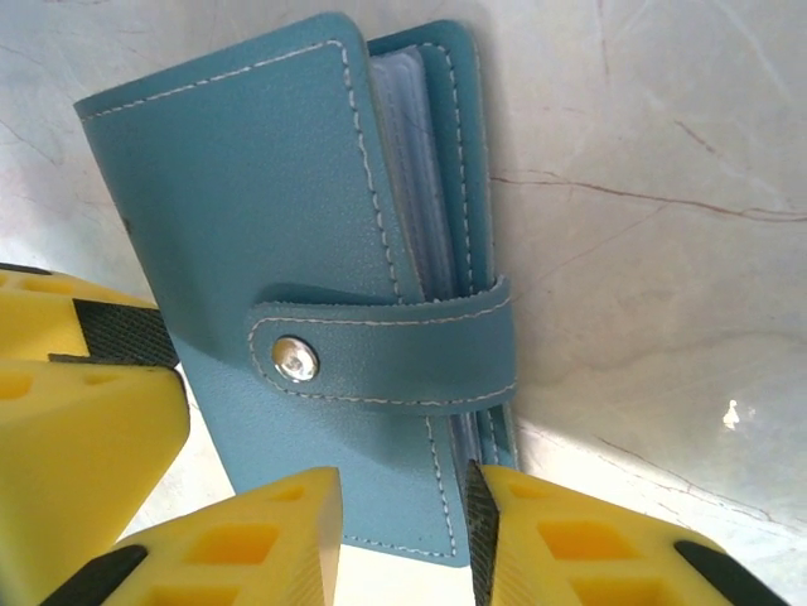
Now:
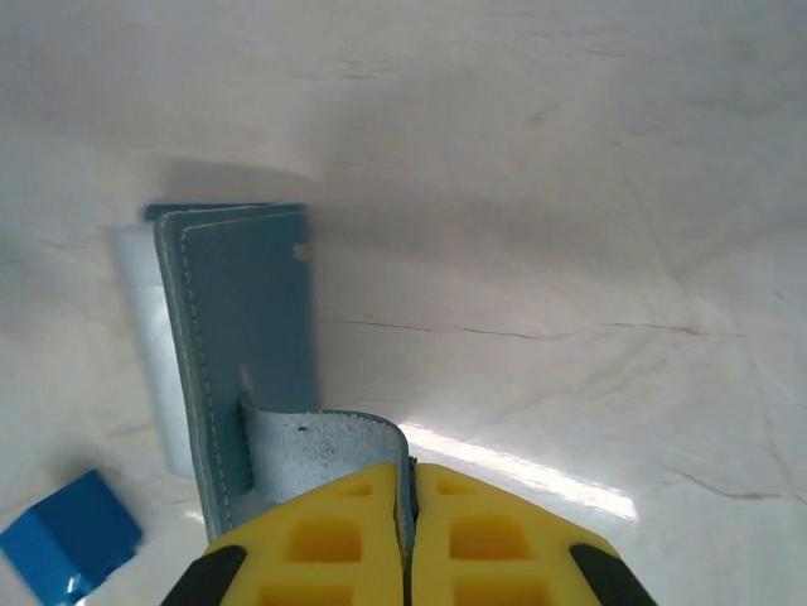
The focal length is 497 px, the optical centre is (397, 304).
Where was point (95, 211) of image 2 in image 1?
out of view
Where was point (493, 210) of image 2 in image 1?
out of view
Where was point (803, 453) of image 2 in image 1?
out of view
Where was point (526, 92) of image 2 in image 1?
out of view
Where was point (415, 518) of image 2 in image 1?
on the gripper
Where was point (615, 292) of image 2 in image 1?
out of view
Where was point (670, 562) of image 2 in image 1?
out of view
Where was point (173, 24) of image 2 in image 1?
out of view
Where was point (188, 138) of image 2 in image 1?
out of view
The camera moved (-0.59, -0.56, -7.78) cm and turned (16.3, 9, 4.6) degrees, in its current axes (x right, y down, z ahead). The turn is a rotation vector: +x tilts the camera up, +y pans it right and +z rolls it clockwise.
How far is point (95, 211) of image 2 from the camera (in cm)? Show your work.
In image 1: out of view, so can't triangulate
Estimated depth: about 19.8 cm
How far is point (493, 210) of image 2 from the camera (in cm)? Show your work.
In image 1: out of view, so can't triangulate
Estimated depth: about 15.3 cm
